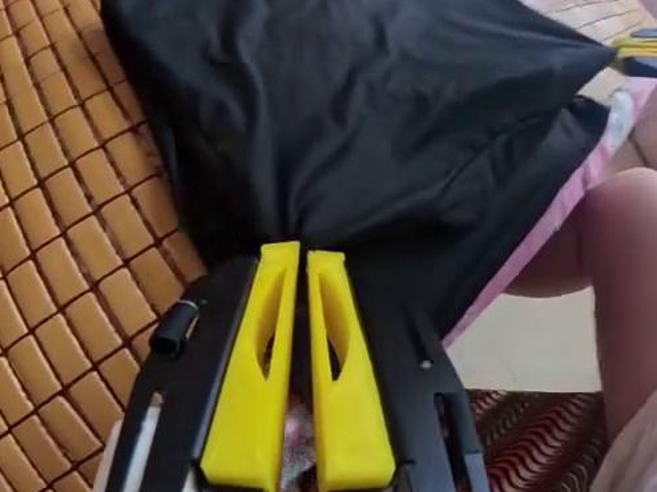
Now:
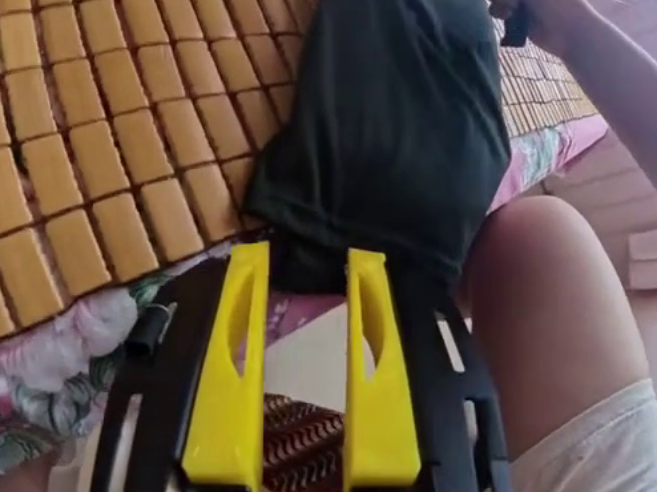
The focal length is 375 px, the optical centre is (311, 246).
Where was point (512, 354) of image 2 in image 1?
[629, 314]
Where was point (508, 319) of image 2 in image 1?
[621, 285]
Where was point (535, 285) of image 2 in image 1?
[637, 251]
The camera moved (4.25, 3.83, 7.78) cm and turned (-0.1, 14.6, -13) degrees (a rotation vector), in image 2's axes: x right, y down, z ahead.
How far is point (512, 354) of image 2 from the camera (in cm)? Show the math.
In image 1: (629, 314)
Lens distortion: too large to triangulate
Depth by eye ~ 30.7 cm
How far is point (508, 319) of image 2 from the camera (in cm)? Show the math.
In image 1: (621, 285)
Lens distortion: too large to triangulate
Depth by eye ~ 32.8 cm
